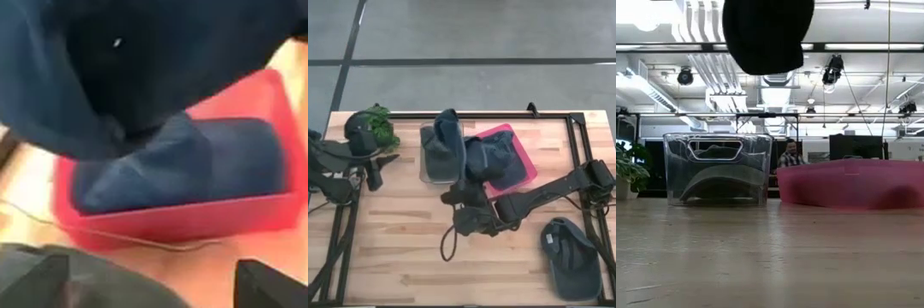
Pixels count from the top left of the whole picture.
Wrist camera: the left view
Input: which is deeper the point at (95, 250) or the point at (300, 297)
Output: point at (95, 250)
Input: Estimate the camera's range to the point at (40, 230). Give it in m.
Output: 0.579
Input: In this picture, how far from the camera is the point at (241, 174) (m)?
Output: 0.529
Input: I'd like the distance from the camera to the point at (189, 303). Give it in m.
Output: 0.503
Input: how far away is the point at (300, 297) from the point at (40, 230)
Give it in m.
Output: 0.517
